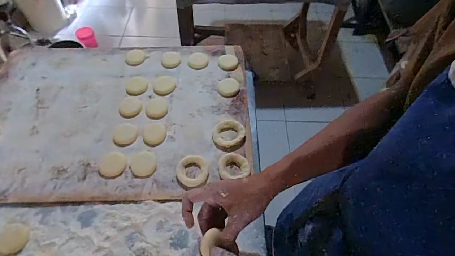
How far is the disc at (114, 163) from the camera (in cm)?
55.3
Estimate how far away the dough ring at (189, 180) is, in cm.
54.7
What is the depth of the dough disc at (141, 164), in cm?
55.2
